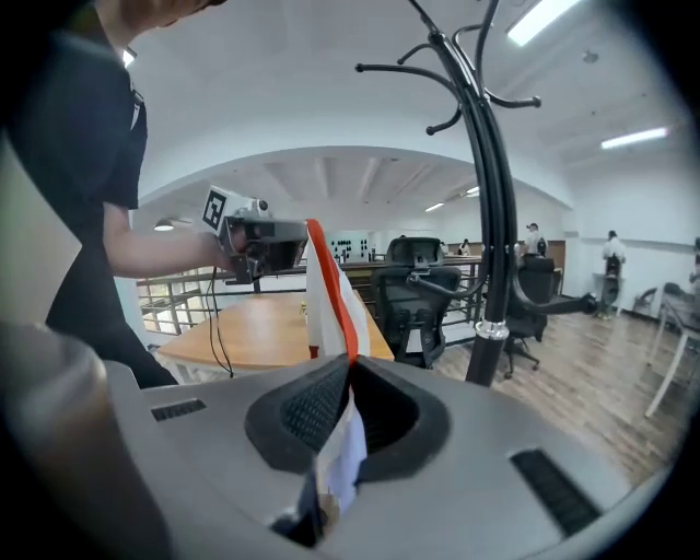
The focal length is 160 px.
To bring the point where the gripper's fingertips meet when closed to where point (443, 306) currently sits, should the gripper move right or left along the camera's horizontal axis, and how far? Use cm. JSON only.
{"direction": "right", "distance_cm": 55.5}

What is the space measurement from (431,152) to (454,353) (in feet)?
7.082

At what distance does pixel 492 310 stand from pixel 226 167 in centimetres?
228.7

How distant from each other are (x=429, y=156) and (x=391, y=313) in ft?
5.582

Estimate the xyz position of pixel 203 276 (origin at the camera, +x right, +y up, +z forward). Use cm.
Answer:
(-159.4, 0.2, 141.3)

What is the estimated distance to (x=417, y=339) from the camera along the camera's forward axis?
0.924 m

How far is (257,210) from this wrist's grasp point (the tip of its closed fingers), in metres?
0.256

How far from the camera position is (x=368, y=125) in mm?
1294

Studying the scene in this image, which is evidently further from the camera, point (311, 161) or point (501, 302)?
point (311, 161)

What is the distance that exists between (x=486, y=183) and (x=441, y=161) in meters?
1.982

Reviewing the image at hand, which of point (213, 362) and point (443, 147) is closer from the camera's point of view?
point (213, 362)

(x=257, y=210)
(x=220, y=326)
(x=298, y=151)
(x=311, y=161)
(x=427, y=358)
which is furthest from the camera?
(x=311, y=161)

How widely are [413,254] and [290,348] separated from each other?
2.427 ft

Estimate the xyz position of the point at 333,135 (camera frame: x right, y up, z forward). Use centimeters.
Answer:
(-18.9, 133.2, 127.1)

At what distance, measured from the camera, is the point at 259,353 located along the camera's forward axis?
21.21 inches

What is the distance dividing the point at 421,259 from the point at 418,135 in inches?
60.78

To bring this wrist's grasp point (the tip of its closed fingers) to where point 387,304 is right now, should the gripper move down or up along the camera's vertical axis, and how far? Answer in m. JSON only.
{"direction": "down", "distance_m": 0.113}

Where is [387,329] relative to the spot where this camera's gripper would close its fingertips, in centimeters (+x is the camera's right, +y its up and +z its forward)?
(23.2, -29.5, 92.9)

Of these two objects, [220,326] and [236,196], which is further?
[220,326]

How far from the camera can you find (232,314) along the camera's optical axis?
904 millimetres

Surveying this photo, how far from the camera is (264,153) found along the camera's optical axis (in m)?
1.229

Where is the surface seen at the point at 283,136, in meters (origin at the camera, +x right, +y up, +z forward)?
(-0.659, 1.334, 1.222)

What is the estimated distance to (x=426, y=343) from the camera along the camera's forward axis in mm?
948

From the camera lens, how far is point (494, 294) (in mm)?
192

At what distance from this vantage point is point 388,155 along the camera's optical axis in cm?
150.2

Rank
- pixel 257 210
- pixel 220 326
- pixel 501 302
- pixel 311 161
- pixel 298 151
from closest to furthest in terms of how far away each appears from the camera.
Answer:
pixel 501 302
pixel 257 210
pixel 220 326
pixel 298 151
pixel 311 161

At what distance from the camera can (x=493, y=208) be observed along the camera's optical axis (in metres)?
0.177
